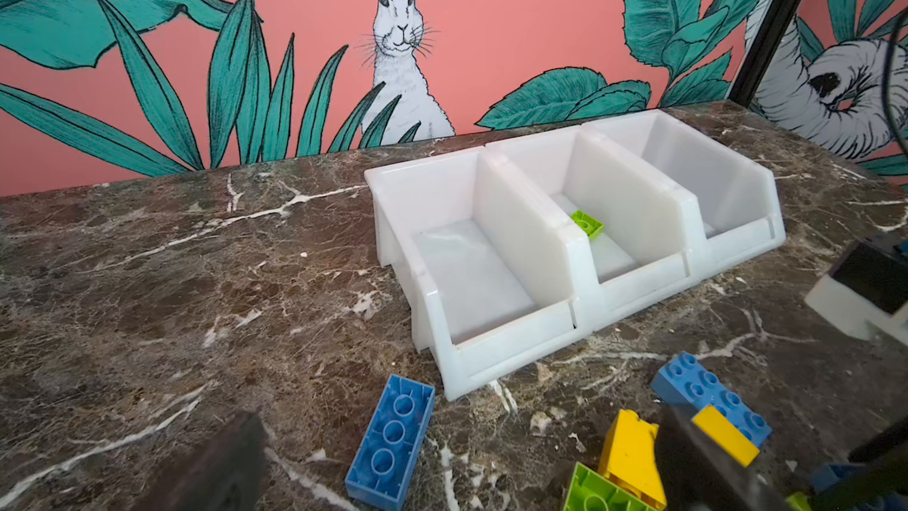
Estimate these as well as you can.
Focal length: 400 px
- Quick sanity check: is the oblong blue brick seen at <390, 446> closer than 30 centimeters to the end effector tips? Yes or no?
- Yes
